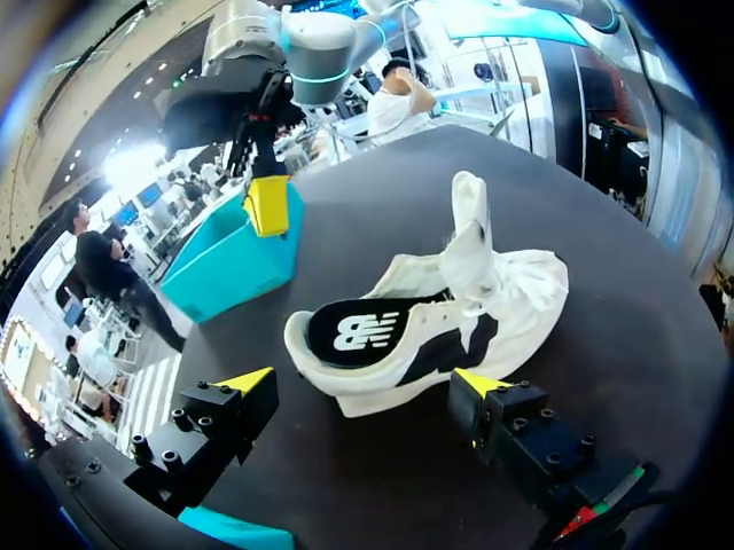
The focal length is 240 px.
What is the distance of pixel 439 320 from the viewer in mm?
164

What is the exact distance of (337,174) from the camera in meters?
0.789

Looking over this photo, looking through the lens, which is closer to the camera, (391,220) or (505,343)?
(505,343)

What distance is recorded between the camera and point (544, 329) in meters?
0.180

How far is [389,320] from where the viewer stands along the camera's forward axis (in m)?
0.202

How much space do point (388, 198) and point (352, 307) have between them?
381mm

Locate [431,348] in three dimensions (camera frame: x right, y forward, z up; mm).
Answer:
(49, 169, -50)

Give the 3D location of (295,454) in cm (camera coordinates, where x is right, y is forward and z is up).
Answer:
(-7.9, 21.5, -19.7)

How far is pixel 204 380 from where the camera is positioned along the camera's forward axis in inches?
13.69

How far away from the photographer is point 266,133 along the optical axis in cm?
14.8

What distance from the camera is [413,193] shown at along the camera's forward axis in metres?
0.499

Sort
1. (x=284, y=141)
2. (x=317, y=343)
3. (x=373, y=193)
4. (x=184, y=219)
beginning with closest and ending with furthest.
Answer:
(x=317, y=343) → (x=373, y=193) → (x=284, y=141) → (x=184, y=219)

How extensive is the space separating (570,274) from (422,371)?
0.235 m

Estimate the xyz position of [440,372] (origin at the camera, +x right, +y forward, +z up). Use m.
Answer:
(0.065, 0.190, -0.079)

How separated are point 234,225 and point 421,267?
72.7cm

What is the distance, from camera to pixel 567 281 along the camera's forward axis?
0.184 m

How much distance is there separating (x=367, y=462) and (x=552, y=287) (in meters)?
0.241

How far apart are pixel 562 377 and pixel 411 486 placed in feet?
0.580

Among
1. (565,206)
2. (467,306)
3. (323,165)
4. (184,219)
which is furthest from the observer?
(184,219)

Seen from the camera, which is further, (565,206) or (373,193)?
(373,193)

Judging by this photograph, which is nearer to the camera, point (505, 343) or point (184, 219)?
point (505, 343)

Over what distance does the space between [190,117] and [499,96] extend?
10.512ft

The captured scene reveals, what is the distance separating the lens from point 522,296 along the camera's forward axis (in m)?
0.174
